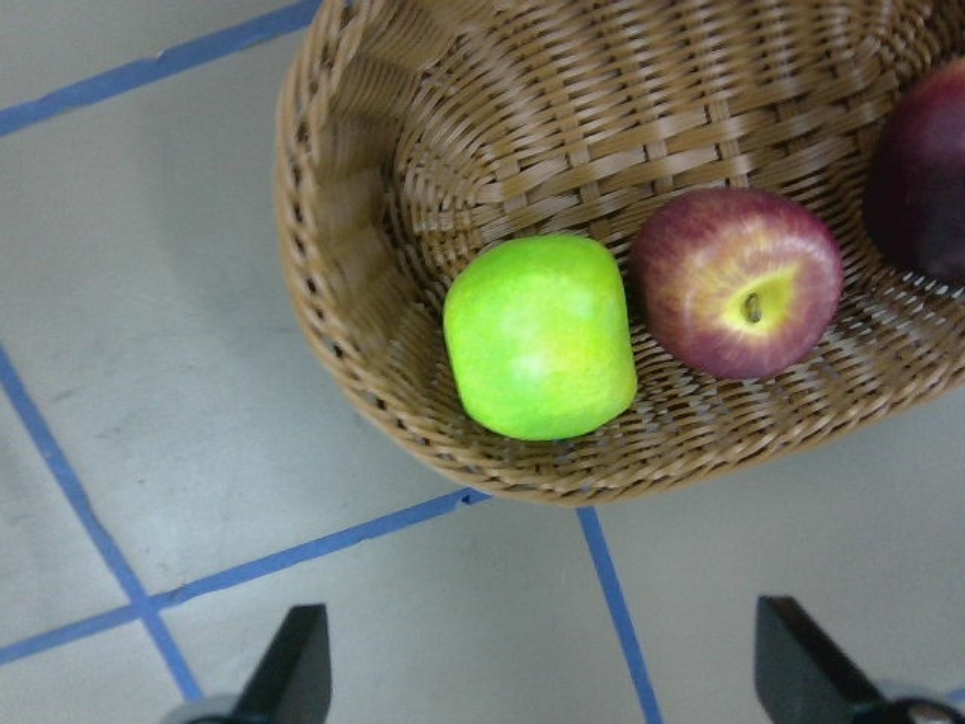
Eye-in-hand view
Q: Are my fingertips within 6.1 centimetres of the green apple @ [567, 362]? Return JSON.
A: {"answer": false}
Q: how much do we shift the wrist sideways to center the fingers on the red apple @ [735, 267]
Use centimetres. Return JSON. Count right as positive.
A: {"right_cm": 8.3}
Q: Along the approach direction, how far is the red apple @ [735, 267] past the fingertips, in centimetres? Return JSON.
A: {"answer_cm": 11.7}
